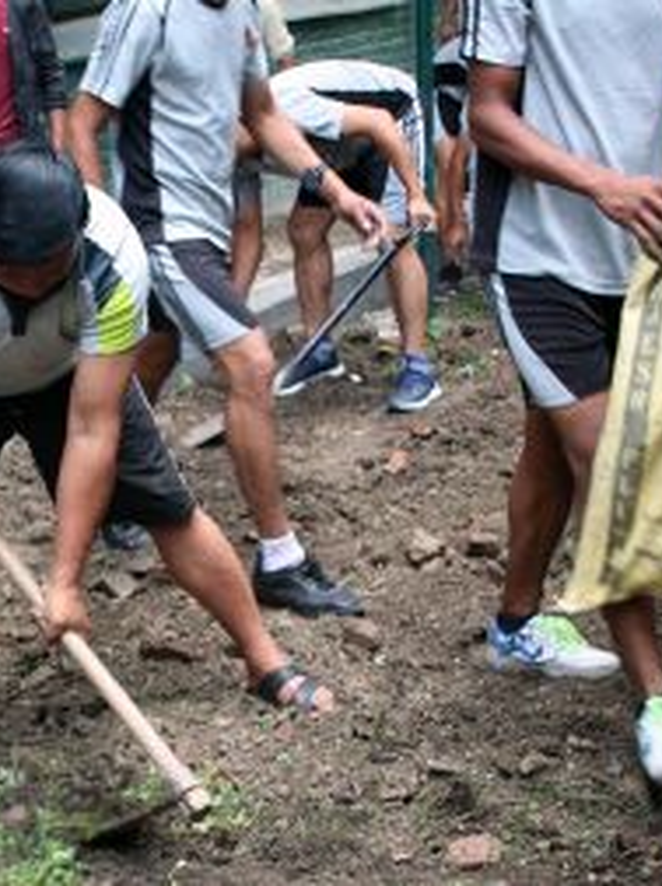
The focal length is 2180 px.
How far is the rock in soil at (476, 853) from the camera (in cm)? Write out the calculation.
Edges: (445, 852), (501, 849)
Real size ≈ 11.6 cm
Apparent size = √((501 - 445)² + (852 - 849)²) = 56 px
Distance from the camera = focal length · real size / apparent size = 2180 · 11.6 / 56 = 451.6 cm
